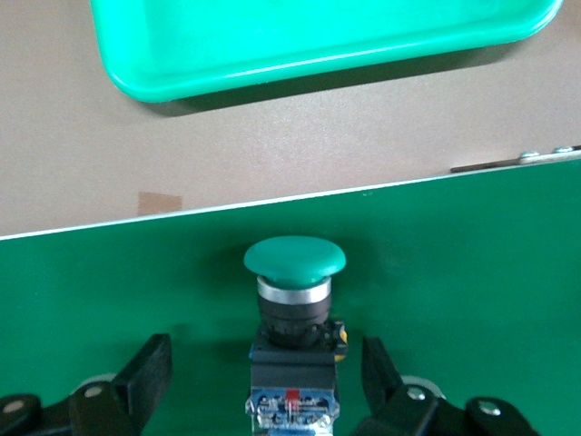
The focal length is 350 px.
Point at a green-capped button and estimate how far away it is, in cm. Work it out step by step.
Location: (293, 262)
Edge pixels: (244, 262), (345, 262)
Span in the image = 345 - 244 = 101 px
Real span ~ 3.9 cm
Distance = focal length * real span / span in the image = 350 * 3.9 / 101 = 13.5 cm
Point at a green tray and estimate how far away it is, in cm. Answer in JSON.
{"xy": [176, 49], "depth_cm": 21.8}
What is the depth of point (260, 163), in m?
0.223
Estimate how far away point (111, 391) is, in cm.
10.8
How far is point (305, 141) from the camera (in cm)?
22.0
